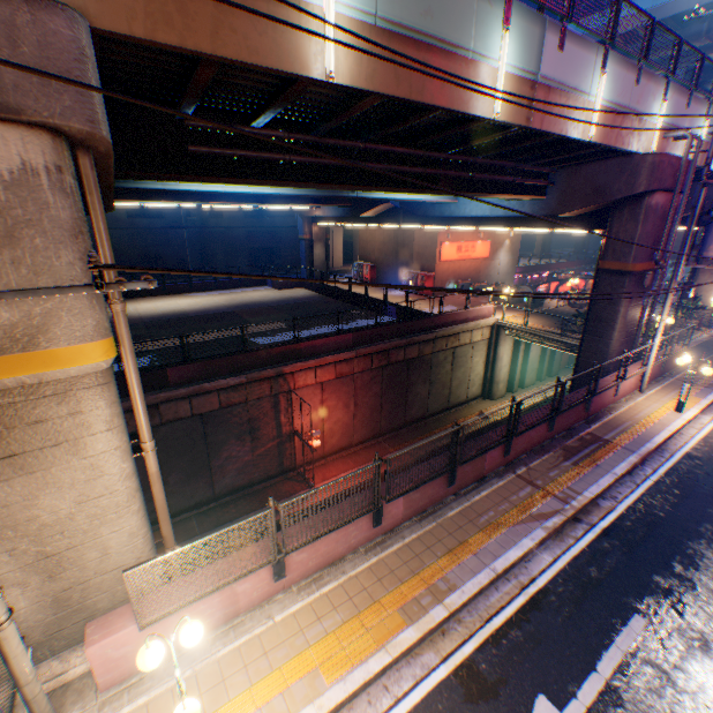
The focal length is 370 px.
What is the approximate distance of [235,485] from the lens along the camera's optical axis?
60.1ft

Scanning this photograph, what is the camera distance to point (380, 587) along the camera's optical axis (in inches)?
289

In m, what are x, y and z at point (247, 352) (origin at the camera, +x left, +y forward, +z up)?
(4.97, 16.83, 0.19)

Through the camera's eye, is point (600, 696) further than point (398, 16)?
No

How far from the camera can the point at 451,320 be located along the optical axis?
79.0 feet

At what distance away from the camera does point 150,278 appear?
444 cm

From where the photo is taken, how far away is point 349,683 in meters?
5.84

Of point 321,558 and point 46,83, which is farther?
point 321,558

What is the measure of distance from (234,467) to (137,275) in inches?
1308

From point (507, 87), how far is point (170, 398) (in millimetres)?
15540

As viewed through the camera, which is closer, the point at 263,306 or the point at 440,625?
the point at 440,625

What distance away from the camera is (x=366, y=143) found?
11.2m

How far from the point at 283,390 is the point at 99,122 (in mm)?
14114

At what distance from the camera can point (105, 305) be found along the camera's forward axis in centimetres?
566

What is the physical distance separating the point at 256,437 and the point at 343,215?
21386mm

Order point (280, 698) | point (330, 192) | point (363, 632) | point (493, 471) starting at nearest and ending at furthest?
point (280, 698), point (363, 632), point (493, 471), point (330, 192)

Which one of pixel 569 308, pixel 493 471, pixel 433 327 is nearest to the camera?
pixel 493 471

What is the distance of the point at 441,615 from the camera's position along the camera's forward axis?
269 inches

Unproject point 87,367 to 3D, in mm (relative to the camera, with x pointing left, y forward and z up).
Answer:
(4080, 5604, -164)

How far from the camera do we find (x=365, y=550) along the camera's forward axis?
8104 millimetres

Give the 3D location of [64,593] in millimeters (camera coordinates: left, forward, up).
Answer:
(5039, 6415, -4081)

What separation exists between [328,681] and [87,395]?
5.85 meters

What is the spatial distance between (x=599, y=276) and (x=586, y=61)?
29.0 ft
